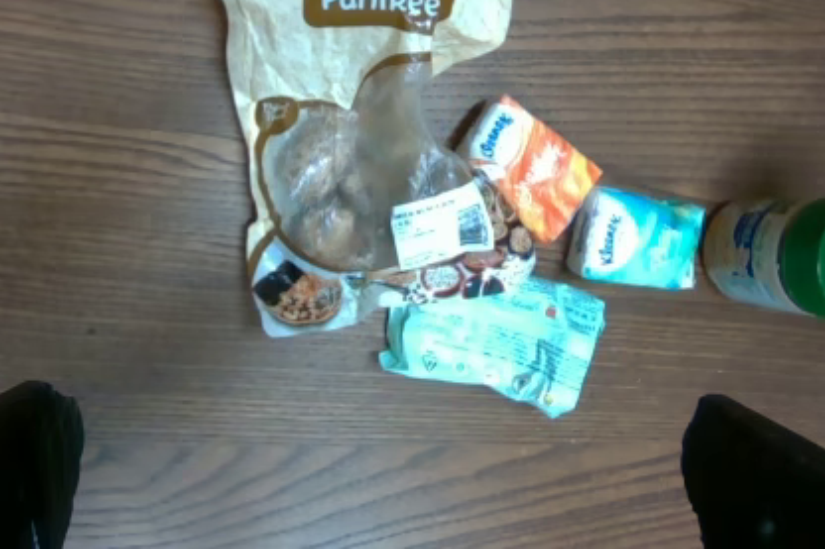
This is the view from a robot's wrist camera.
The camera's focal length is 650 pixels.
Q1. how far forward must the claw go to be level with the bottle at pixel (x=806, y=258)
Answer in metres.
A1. ~0.214 metres

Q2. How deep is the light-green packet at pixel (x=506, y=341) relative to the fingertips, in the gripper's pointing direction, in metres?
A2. ~0.207 metres

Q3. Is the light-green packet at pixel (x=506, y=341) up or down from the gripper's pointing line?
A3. down

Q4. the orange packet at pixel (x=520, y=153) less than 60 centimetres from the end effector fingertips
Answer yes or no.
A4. yes

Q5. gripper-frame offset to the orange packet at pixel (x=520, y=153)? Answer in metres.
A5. right 0.078 metres, down 0.061 metres and forward 0.251 metres

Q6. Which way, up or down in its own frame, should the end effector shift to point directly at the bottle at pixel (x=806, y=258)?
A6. down

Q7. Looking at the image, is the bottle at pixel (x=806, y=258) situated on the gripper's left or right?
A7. right

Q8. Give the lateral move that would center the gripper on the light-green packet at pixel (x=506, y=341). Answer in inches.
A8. right 2.8 inches

